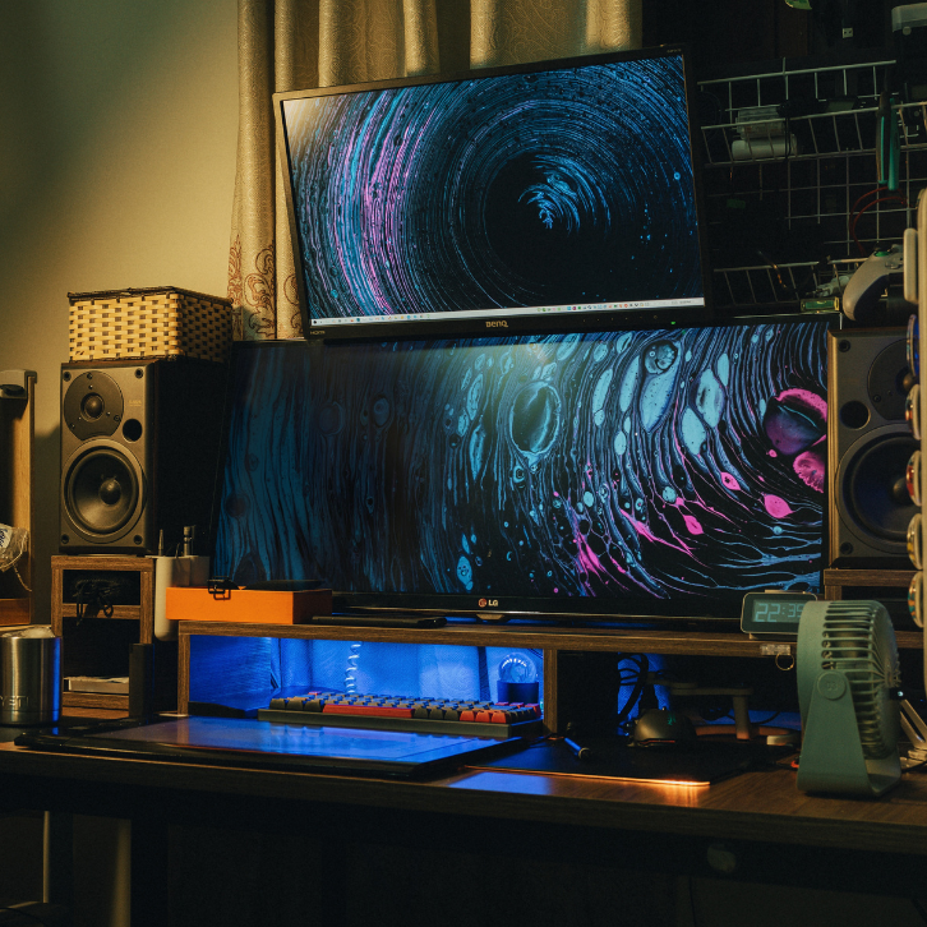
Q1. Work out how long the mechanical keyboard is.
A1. Roughly 0.34 metres.

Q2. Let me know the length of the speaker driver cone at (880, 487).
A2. Roughly 0.12 metres.

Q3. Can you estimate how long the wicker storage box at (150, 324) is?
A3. Roughly 0.24 metres.

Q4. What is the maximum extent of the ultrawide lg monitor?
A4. Roughly 0.81 metres.

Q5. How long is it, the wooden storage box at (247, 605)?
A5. Roughly 0.22 metres.

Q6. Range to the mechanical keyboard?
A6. Roughly 1.88 metres.

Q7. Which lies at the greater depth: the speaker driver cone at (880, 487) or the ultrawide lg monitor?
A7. The ultrawide lg monitor.

